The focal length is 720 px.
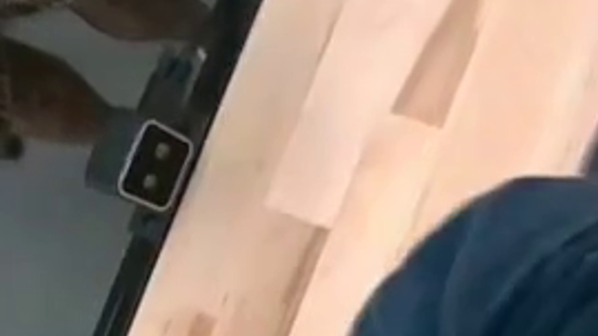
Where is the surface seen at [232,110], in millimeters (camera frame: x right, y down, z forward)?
(-38, -33, 440)

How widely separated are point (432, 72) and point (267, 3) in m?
0.114

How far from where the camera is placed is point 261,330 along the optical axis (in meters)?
0.396

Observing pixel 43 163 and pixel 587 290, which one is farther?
pixel 43 163

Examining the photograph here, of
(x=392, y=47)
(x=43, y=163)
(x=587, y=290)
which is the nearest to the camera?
(x=587, y=290)

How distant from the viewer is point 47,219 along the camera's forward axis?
5.292 feet

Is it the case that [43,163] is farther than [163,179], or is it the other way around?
[43,163]

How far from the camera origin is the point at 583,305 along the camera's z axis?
0.226 ft

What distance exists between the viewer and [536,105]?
1.210 feet

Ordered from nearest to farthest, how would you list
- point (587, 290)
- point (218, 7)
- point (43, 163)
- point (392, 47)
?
1. point (587, 290)
2. point (392, 47)
3. point (218, 7)
4. point (43, 163)

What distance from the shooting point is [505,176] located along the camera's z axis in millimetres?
364

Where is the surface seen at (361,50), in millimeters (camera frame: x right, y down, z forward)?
(37, -66, 418)

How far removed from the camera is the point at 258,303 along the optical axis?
15.77 inches

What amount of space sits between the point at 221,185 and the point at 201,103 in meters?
0.050

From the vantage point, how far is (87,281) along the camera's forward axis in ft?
5.012

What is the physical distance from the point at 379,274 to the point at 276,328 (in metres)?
0.065

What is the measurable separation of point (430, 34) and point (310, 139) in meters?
0.088

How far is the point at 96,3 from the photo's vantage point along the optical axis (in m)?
1.076

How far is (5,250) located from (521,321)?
170.3cm

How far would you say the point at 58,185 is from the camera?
64.03 inches

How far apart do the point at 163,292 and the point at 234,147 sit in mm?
94

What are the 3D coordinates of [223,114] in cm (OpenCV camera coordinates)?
(-4.3, -3.0, 44.2)
